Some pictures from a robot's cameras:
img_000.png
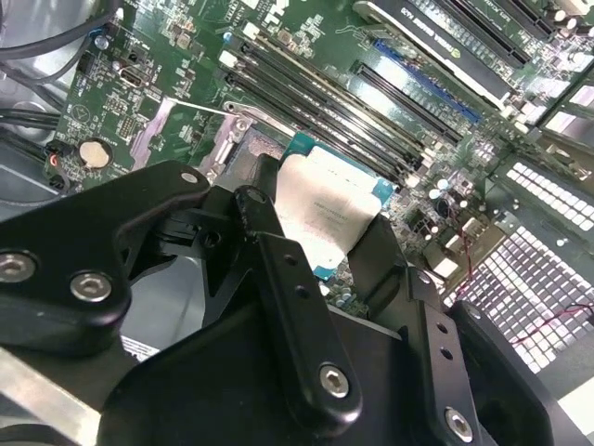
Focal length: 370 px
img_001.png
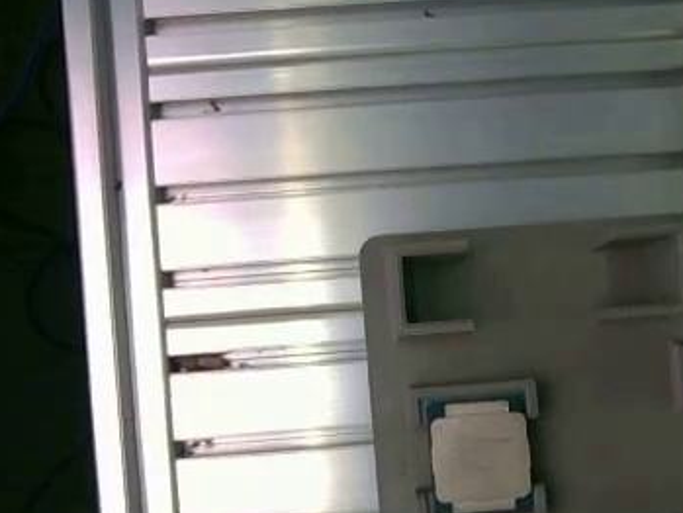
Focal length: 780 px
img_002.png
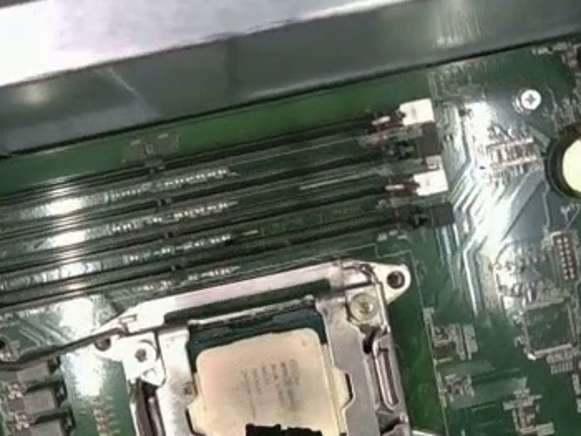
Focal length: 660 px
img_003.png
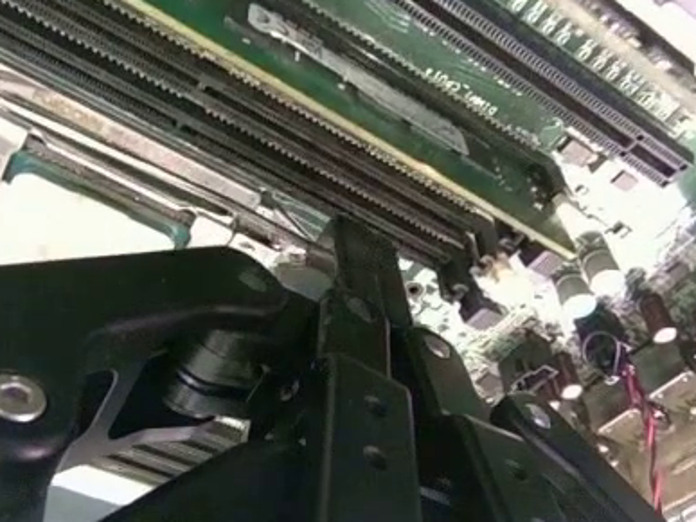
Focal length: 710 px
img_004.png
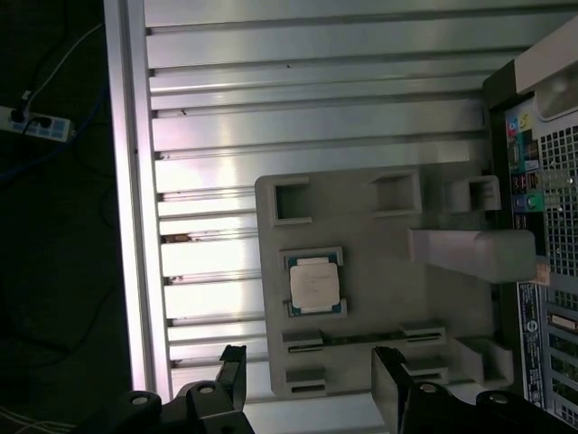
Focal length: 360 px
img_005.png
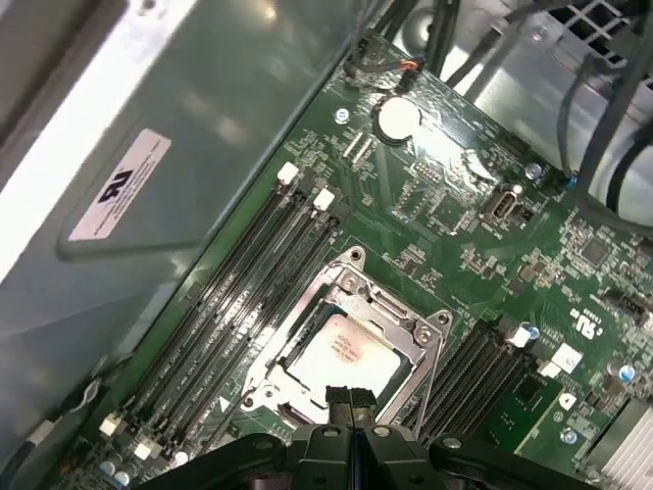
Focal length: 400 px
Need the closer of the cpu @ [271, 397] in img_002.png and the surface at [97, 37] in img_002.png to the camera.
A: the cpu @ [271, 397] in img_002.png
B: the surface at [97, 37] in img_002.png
B
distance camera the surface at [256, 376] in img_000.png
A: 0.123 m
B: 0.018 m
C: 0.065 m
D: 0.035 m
C
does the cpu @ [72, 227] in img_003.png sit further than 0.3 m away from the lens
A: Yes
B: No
B
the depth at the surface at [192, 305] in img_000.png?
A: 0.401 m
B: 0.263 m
B
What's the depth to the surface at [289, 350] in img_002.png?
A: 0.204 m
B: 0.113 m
A
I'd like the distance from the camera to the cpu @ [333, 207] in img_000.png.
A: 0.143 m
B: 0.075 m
A
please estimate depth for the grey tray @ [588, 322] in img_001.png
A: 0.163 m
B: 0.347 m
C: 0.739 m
B
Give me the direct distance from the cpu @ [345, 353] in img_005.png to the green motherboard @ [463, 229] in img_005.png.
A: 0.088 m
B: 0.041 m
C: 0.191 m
A
